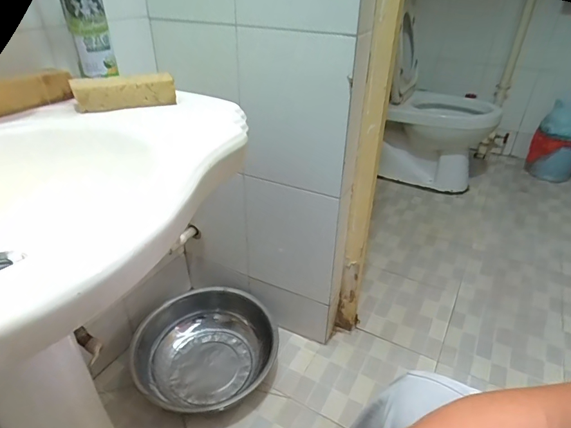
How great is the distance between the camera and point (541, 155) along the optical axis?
78.36 inches

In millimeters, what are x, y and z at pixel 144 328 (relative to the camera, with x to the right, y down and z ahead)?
(-363, 296, 1003)

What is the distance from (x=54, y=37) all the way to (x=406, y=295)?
1.173 m

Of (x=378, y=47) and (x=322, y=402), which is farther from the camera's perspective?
(x=322, y=402)

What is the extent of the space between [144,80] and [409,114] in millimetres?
1313

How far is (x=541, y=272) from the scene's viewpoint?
4.501 ft

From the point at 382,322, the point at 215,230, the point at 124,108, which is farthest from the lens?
the point at 382,322

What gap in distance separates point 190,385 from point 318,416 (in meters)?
0.335

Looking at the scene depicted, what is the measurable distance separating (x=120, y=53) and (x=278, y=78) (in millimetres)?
405

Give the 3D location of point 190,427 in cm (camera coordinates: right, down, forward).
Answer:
(-22.0, 49.3, 90.0)

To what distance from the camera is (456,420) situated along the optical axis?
34.8 cm

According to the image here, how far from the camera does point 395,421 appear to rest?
1.378 feet

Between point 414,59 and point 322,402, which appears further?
point 414,59

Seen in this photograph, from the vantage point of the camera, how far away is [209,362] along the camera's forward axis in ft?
3.507

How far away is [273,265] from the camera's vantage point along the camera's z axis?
105.5 centimetres

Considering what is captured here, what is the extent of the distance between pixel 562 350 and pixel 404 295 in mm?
455

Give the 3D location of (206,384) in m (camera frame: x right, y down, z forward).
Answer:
(-0.206, 0.445, 1.015)

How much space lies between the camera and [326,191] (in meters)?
1.026

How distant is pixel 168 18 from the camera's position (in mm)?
839

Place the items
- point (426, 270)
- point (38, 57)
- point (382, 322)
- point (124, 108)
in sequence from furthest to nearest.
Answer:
point (426, 270) > point (382, 322) > point (38, 57) > point (124, 108)

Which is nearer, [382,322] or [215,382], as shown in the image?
[215,382]

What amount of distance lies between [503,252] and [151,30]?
4.648 feet

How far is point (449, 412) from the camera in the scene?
363 mm
